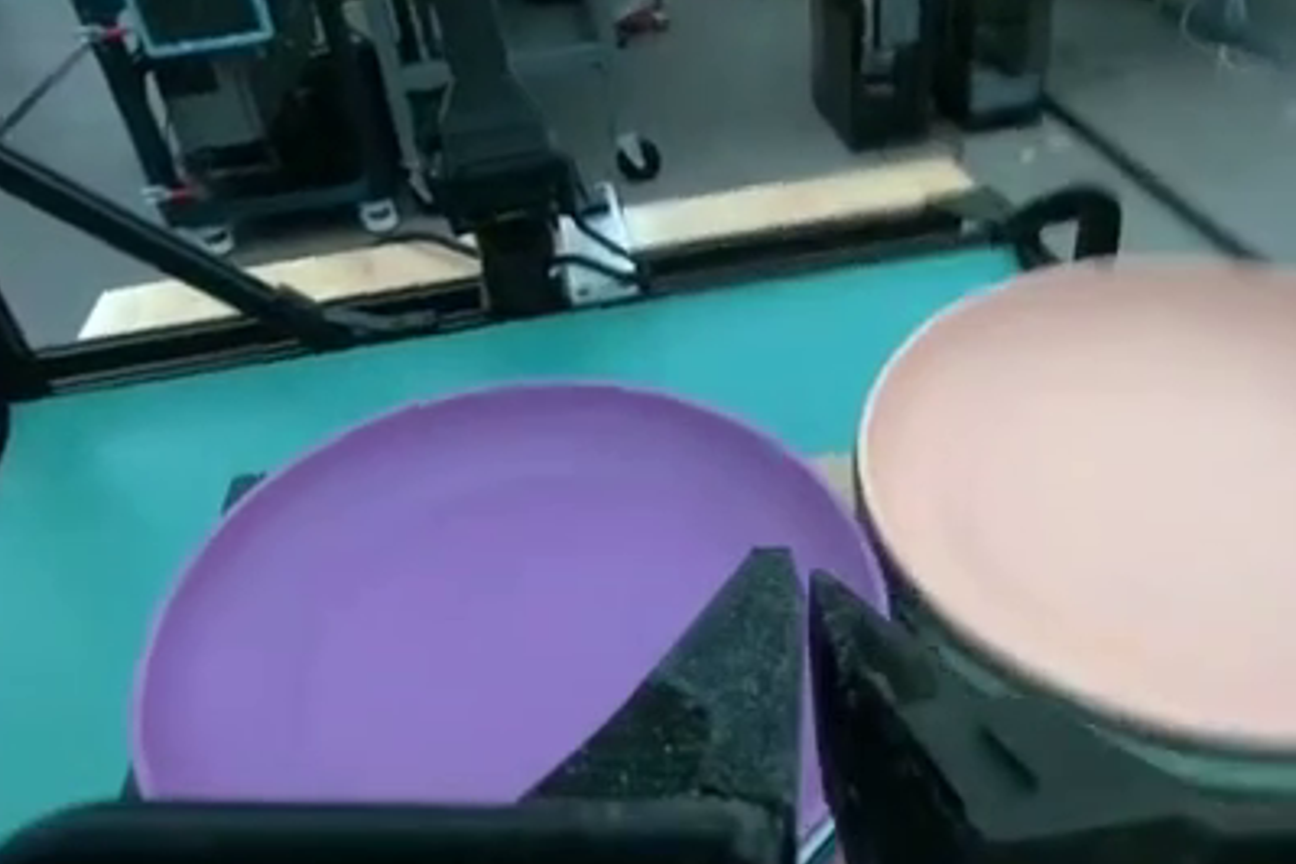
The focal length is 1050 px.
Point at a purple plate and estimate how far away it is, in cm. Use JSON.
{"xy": [436, 596], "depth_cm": 31.0}
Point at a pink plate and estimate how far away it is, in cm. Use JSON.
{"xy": [1239, 501], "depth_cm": 30.3}
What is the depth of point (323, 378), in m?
0.70
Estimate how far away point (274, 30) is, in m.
2.38
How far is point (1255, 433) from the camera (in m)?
0.32
